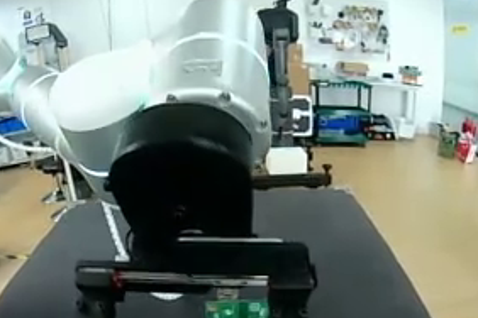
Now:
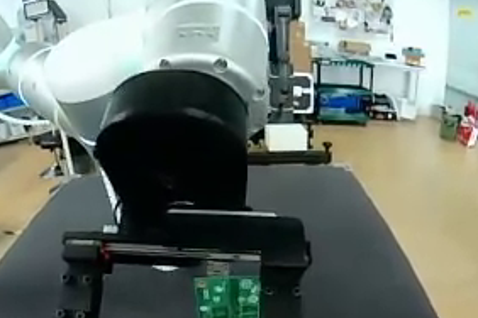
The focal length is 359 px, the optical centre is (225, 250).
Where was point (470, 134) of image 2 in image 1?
[468, 150]
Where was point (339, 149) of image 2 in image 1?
[339, 171]
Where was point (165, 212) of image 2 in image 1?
[175, 240]
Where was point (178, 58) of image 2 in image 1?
[184, 92]
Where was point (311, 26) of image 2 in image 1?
[308, 48]
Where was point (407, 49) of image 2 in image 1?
[404, 68]
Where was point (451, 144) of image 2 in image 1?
[449, 161]
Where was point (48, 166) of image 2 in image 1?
[50, 191]
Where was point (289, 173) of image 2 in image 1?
[290, 197]
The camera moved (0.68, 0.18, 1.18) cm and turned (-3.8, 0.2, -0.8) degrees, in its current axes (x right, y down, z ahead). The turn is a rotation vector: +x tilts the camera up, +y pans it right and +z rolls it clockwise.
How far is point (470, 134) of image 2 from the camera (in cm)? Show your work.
In image 1: (468, 150)
Lens distortion: too large to triangulate
Estimated depth ~ 301.2 cm
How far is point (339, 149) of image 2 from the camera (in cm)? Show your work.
In image 1: (339, 171)
Lens distortion: too large to triangulate
Estimated depth ~ 287.9 cm
